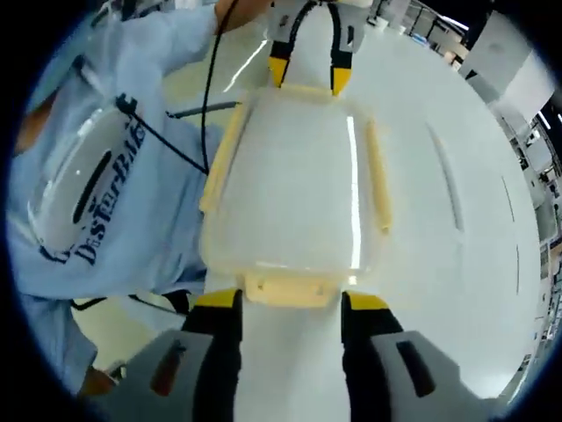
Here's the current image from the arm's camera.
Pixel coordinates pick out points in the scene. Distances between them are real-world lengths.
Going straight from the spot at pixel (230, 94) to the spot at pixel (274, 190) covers 42.9 centimeters.
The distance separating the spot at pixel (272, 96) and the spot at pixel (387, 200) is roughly 17.4 centimeters.
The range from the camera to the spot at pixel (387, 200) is 14.3 centimeters.
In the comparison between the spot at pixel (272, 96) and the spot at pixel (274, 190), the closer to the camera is the spot at pixel (274, 190).
